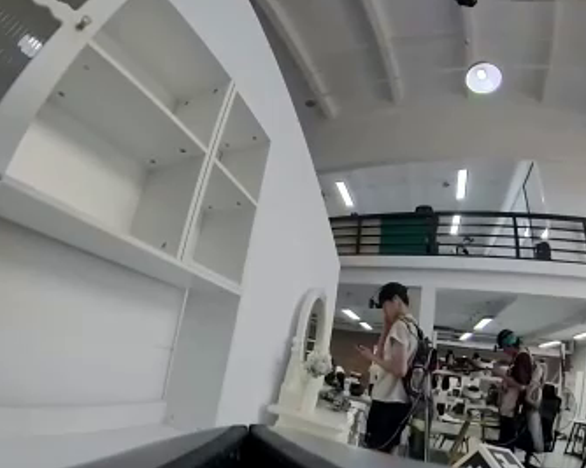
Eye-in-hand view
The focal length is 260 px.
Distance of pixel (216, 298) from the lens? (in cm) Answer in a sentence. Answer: The camera sees pixel (216, 298) at a depth of 84.0 cm.
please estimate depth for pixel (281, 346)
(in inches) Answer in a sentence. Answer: The distance between the lens and pixel (281, 346) is 59.5 in.
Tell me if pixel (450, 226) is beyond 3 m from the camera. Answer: Yes.
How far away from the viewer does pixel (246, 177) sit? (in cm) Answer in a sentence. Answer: Measured from the camera, pixel (246, 177) is 101.4 cm away.
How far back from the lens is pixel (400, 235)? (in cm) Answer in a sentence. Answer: From the viewpoint of this photo, pixel (400, 235) is 438.6 cm away.
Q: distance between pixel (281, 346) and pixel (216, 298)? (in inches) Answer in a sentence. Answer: Pixel (281, 346) and pixel (216, 298) sit about 33.1 in from each other.
